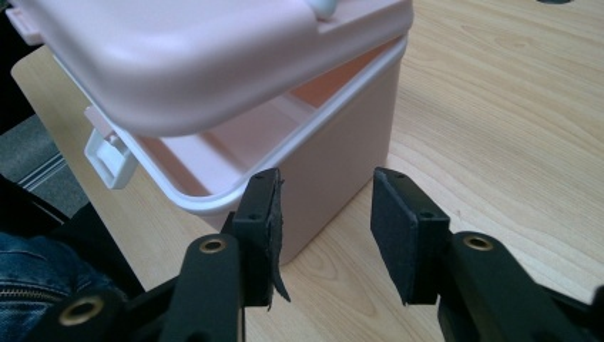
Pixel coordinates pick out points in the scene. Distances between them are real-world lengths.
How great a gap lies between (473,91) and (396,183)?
0.261m

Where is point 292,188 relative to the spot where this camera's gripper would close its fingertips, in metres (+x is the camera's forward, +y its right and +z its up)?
(0.061, -0.014, -0.001)

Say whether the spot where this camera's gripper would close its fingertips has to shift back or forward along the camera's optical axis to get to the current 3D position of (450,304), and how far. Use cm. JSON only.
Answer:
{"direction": "back", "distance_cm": 4.3}

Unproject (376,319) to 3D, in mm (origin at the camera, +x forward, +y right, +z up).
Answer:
(217, 53, -104)

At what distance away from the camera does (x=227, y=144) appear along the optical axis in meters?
0.307

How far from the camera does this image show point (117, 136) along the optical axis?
0.165 metres

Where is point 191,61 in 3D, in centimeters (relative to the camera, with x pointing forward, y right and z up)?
(9.8, -3.5, 3.5)

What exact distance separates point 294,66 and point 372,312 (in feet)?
0.590

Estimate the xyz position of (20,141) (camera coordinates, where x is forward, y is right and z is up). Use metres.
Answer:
(1.435, -1.310, 0.141)

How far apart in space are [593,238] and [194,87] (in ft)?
0.910

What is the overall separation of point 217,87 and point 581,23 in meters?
0.395

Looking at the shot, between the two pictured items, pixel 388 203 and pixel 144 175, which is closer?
pixel 388 203

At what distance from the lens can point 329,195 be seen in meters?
0.220

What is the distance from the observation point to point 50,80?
439 mm

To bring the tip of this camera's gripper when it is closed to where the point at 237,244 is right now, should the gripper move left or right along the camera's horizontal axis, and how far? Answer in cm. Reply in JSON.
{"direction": "left", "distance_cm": 2.3}

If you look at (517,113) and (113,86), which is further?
(517,113)

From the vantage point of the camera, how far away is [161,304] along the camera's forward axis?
0.065m

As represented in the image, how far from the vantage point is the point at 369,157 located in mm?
232

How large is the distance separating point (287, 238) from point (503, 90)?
0.817 feet

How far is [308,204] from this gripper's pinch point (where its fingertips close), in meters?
0.091

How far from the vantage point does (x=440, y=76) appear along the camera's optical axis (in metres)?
0.313

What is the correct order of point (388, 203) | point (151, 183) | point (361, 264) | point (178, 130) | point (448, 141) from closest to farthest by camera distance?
point (388, 203)
point (178, 130)
point (361, 264)
point (448, 141)
point (151, 183)

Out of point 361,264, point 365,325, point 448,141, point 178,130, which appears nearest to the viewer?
point 178,130

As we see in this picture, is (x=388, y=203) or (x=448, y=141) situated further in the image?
(x=448, y=141)

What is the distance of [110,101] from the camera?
10.6 centimetres

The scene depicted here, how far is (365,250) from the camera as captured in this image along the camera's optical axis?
0.242 meters

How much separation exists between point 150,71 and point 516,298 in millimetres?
108
